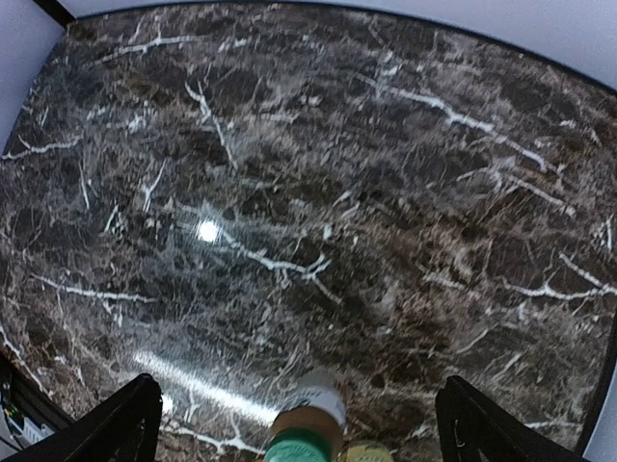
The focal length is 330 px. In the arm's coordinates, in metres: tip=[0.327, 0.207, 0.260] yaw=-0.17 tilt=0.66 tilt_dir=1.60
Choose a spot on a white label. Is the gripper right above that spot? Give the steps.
White label: pixel (322, 398)
Spot straight below the gripper: (337, 328)
Gap right in the image: about -0.007 m
Gap up in the image: about -0.045 m
Image right, in the arm's axes = (cos(yaw), sin(yaw)) = (cos(-0.17), sin(-0.17)) = (0.986, -0.169)
Image up, in the arm's axes = (-sin(yaw), cos(yaw)) = (0.169, 0.986)
Move = gap right * image right + gap up * image up = -0.007 * (0.986, -0.169) + (-0.045) * (0.169, 0.986) = (-0.015, -0.043) m
Target = tip + move = (0.327, 0.207) + (-0.015, -0.043) = (0.312, 0.164) m
Distance to move = sqrt((-0.015)^2 + (-0.043)^2) = 0.046 m
Lined up (within 0.02 m)? 0.046 >= 0.02, so no
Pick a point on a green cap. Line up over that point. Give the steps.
Green cap: pixel (294, 445)
Spot straight below the gripper: (337, 328)
Gap right in the image: about -0.017 m
Gap up in the image: about -0.056 m
Image right, in the arm's axes = (cos(yaw), sin(yaw)) = (cos(-0.17), sin(-0.17)) = (0.986, -0.169)
Image up, in the arm's axes = (-sin(yaw), cos(yaw)) = (0.169, 0.986)
Move = gap right * image right + gap up * image up = -0.017 * (0.986, -0.169) + (-0.056) * (0.169, 0.986) = (-0.026, -0.052) m
Target = tip + move = (0.327, 0.207) + (-0.026, -0.052) = (0.301, 0.155) m
Distance to move = sqrt((-0.026)^2 + (-0.052)^2) = 0.058 m
Lined up before the move (within 0.02 m)? 0.058 >= 0.02, so no
